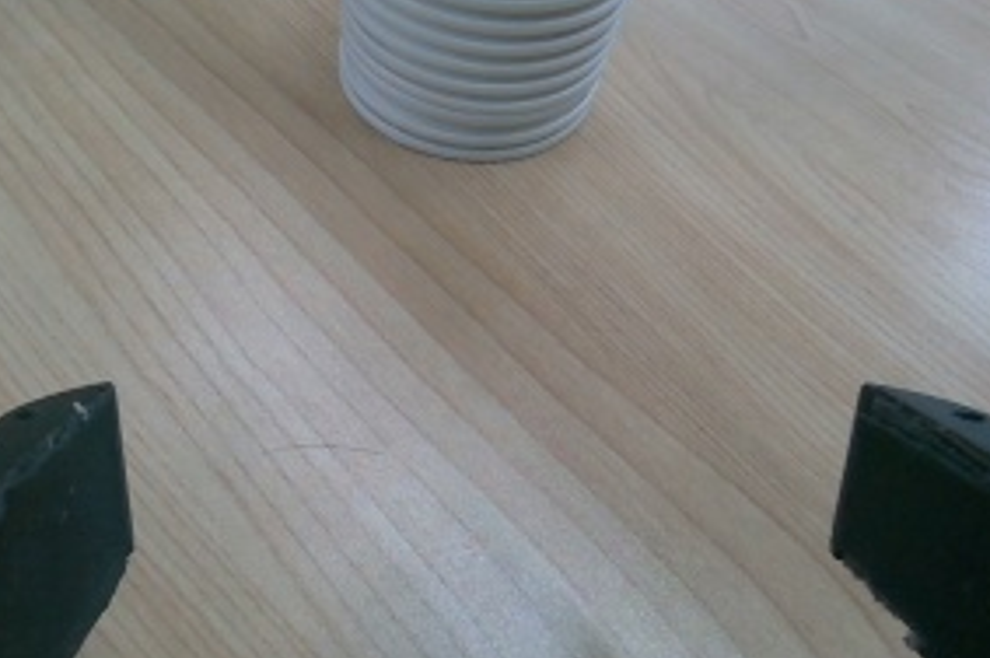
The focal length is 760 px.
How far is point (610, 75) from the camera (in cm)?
22.4
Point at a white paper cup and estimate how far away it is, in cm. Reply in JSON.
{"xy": [477, 26], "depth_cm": 16.6}
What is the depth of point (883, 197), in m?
0.20
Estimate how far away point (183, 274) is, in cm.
17.2
